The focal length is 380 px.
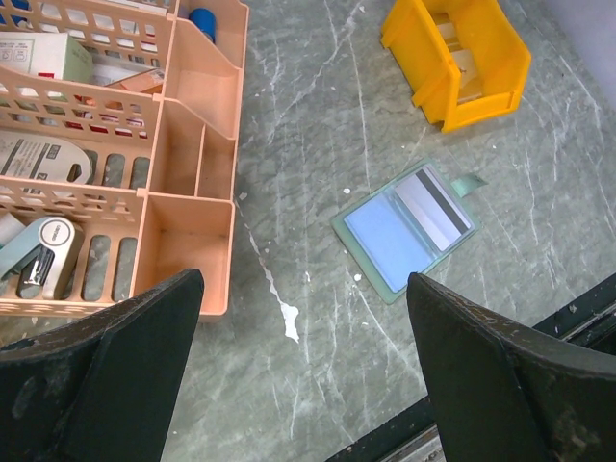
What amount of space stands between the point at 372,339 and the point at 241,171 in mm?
214

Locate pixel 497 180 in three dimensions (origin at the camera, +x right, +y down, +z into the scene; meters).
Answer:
(0.239, -0.067, 0.472)

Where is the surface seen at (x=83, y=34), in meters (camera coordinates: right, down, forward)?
(-0.201, -0.179, 0.335)

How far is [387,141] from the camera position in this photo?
44.4 cm

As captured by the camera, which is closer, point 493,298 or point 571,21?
point 493,298

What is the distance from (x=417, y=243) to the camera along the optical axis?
15.99 inches

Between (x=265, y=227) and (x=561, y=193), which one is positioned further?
(x=561, y=193)

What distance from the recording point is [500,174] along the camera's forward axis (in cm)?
47.7

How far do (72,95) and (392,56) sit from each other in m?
0.372

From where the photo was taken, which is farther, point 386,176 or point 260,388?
point 386,176

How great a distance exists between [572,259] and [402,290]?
24.7 cm

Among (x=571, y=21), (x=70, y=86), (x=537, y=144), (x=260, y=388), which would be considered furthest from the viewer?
(x=571, y=21)

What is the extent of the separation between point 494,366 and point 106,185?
35.5 centimetres

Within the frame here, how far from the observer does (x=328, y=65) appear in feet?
1.488

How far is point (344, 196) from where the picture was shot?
0.409 meters

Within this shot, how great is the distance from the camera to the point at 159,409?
0.111 m

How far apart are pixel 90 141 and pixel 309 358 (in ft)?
0.948

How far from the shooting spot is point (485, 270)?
0.429 m

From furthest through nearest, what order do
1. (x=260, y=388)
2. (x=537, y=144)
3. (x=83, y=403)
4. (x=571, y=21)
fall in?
(x=571, y=21) → (x=537, y=144) → (x=260, y=388) → (x=83, y=403)

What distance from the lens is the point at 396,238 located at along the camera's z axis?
40.1 centimetres

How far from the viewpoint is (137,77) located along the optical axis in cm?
34.7

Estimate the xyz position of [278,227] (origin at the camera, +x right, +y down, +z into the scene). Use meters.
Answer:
(-0.028, -0.006, 0.380)

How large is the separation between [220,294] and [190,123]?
0.151 metres
